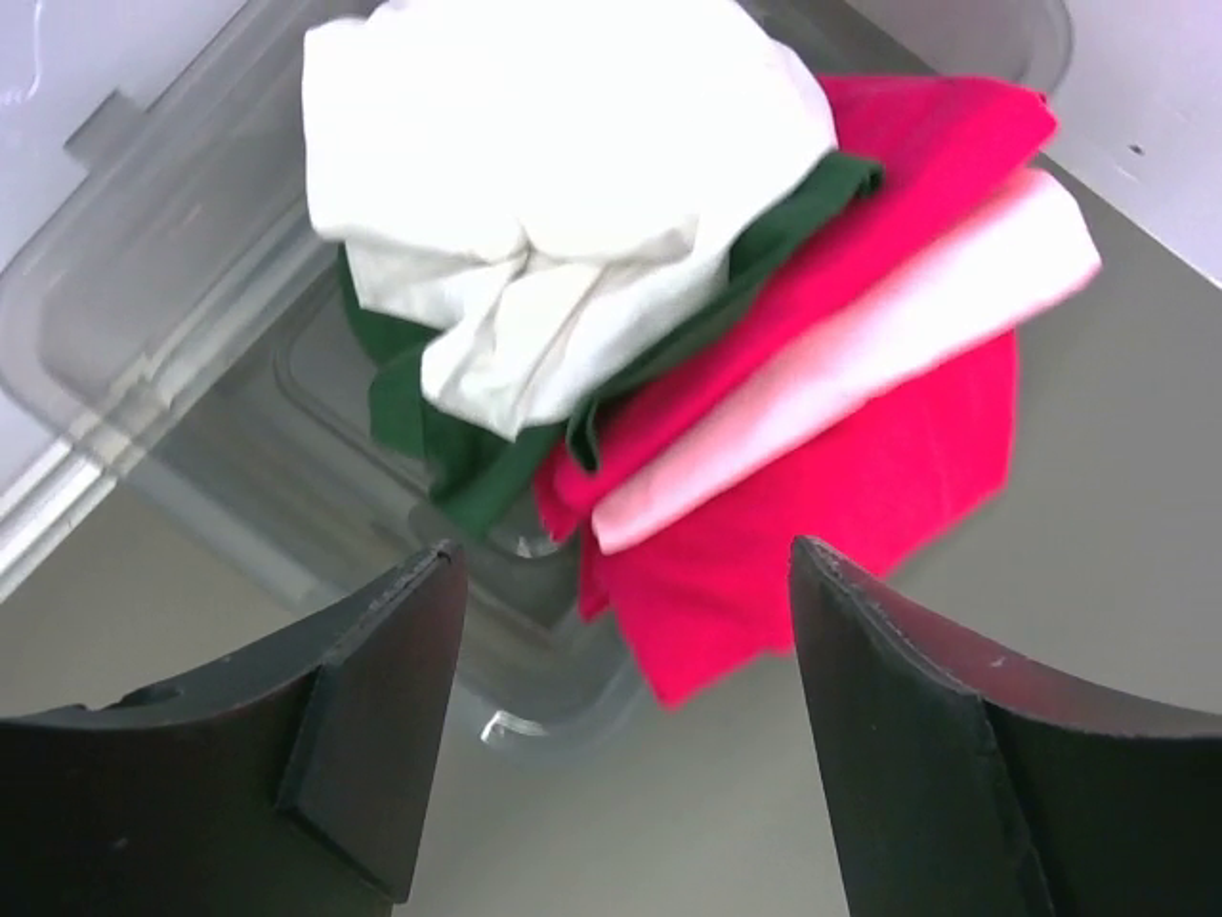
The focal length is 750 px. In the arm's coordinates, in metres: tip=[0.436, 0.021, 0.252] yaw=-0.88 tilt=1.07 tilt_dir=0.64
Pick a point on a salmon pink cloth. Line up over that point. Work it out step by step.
Salmon pink cloth: at (1024, 253)
Where the gripper would land: (594, 581)
Error right in the image ~ 0.148 m
Error up in the image ~ 0.113 m
Image right, in the arm's axes = (cos(yaw), sin(yaw)) = (cos(-0.88), sin(-0.88)) = (0.637, -0.771)
Image up, in the arm's axes = (-sin(yaw), cos(yaw)) = (0.771, 0.637)
Move = error right * image right + error up * image up = 0.148 * (0.637, -0.771) + 0.113 * (0.771, 0.637) = (0.181, -0.042) m
Target = tip + move = (0.436, 0.021) + (0.181, -0.042) = (0.617, -0.021) m
Distance to move = sqrt(0.181**2 + (-0.042)**2) = 0.186 m
Already lined up (within 0.02 m)? 0.186 >= 0.02, so no
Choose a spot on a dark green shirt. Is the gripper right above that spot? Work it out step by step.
Dark green shirt: at (482, 472)
Where the gripper would land: (594, 581)
Error right in the image ~ -0.050 m
Error up in the image ~ 0.051 m
Image right, in the arm's axes = (cos(yaw), sin(yaw)) = (cos(-0.88), sin(-0.88)) = (0.637, -0.771)
Image up, in the arm's axes = (-sin(yaw), cos(yaw)) = (0.771, 0.637)
Move = error right * image right + error up * image up = -0.050 * (0.637, -0.771) + 0.051 * (0.771, 0.637) = (0.007, 0.071) m
Target = tip + move = (0.436, 0.021) + (0.007, 0.071) = (0.443, 0.092) m
Distance to move = sqrt(0.007**2 + 0.071**2) = 0.071 m
Lined up (within 0.02 m)? 0.071 >= 0.02, so no
